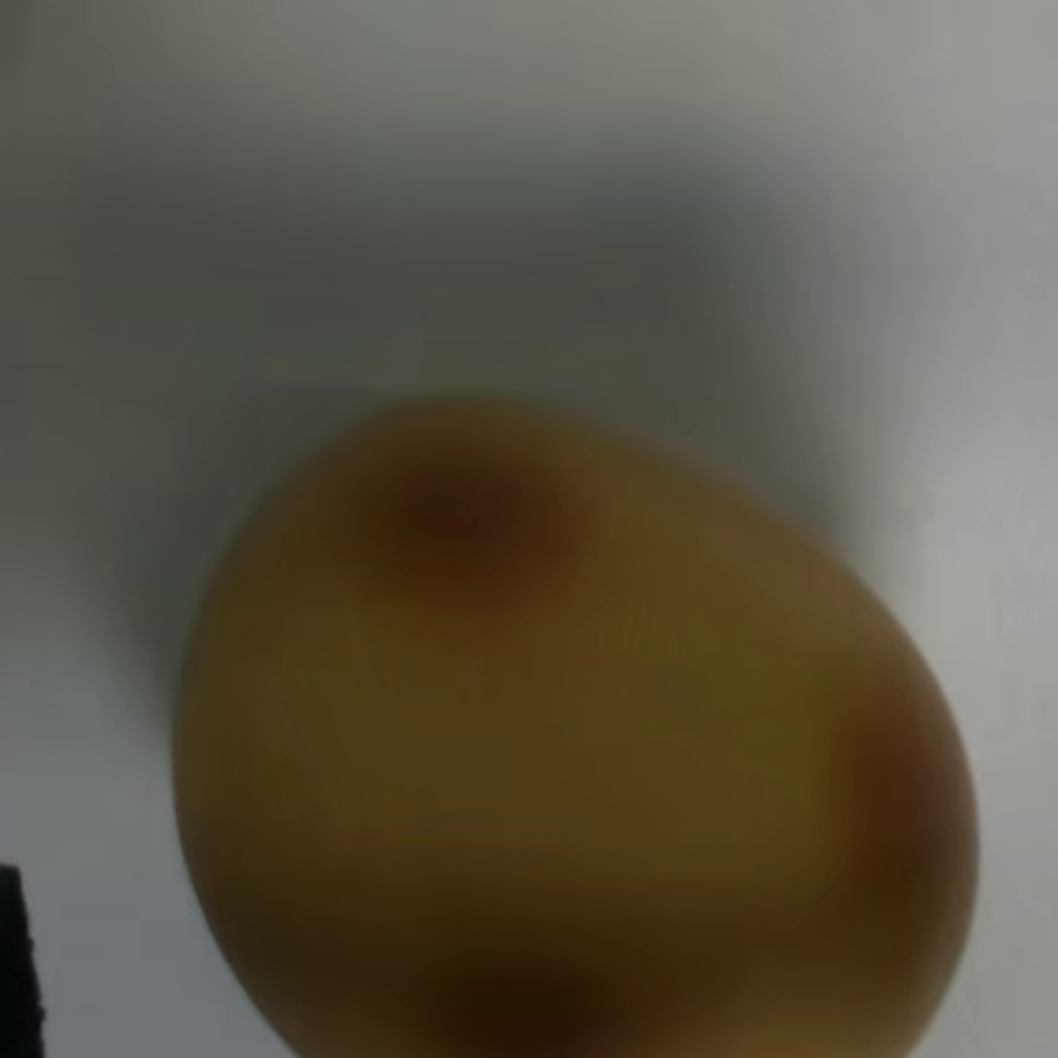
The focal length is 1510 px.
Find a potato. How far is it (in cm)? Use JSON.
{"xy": [574, 802], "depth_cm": 11.9}
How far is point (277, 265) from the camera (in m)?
0.15
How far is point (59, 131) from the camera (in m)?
0.15
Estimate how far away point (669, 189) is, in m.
0.15
